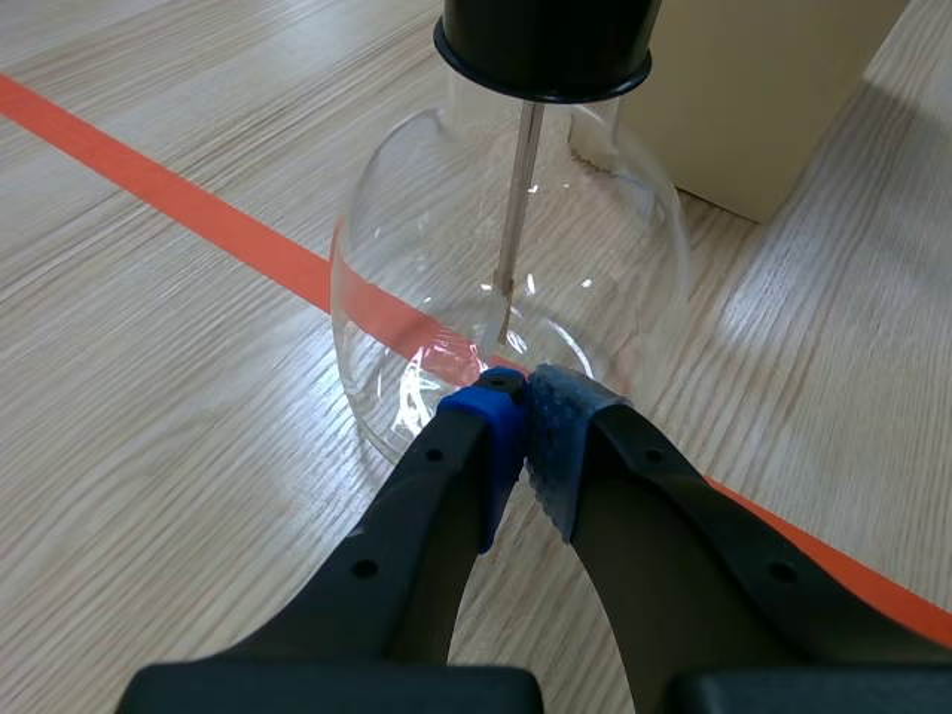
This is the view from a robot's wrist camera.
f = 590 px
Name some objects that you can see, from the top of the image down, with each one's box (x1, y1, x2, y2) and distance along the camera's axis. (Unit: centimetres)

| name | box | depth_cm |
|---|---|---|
| beige cardboard box | [620, 0, 907, 222] | 22.8 |
| black cylindrical container | [434, 0, 660, 103] | 9.1 |
| orange tape strip | [0, 74, 952, 647] | 26.9 |

